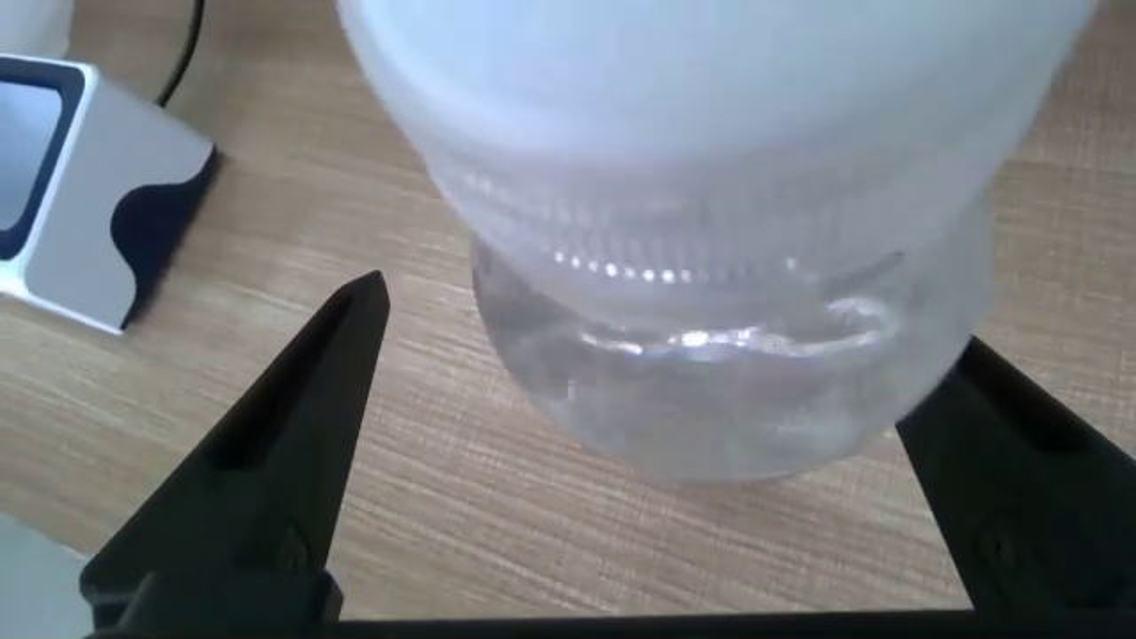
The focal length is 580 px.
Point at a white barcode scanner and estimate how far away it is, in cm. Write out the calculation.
Location: (71, 212)
Opposite edges: (35, 306), (117, 84)
Size in pixels = sqrt((117 - 35)^2 + (306 - 84)^2) = 237 px
Actual size: about 10.3 cm
Depth = focal length * actual size / size in pixels = 580 * 10.3 / 237 = 25.2 cm
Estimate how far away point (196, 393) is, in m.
0.251
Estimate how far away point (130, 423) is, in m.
0.254
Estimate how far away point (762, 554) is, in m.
0.179
